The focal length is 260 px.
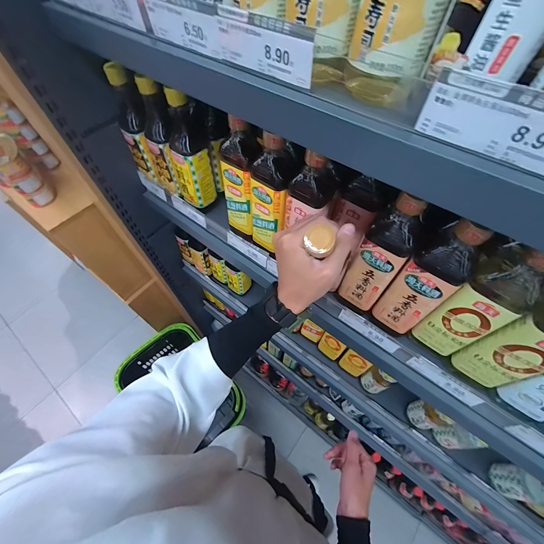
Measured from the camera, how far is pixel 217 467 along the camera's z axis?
0.380 m

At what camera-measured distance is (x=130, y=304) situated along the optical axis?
1010 mm

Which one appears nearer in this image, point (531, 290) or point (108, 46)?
point (531, 290)

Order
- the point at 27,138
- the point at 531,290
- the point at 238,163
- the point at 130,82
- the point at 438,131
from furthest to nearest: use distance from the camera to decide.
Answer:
the point at 27,138
the point at 130,82
the point at 238,163
the point at 531,290
the point at 438,131

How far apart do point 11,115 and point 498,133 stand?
3.234 feet

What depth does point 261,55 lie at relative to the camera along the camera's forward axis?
22.3 centimetres

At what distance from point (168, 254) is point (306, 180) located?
64.6 centimetres

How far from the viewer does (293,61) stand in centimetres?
21.1

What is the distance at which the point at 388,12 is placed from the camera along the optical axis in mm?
164

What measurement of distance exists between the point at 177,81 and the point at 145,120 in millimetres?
93

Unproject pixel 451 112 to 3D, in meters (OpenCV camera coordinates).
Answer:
(0.116, -0.104, 0.170)

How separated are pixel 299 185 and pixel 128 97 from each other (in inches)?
14.87

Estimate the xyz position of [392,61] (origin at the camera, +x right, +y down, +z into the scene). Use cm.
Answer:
(8.4, -14.7, 18.3)

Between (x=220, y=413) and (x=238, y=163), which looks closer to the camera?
(x=238, y=163)

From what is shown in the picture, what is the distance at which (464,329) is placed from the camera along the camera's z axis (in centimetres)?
34.3

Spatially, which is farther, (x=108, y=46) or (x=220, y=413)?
(x=220, y=413)

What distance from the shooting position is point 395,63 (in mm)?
183

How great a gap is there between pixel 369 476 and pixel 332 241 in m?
0.403

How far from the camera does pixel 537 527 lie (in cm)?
54.0

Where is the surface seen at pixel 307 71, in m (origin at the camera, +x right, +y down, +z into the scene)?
(0.028, -0.160, 0.209)

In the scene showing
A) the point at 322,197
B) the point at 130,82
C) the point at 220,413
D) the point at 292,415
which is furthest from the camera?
the point at 292,415

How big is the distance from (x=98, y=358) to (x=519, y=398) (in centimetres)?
195.5

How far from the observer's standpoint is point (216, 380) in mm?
375
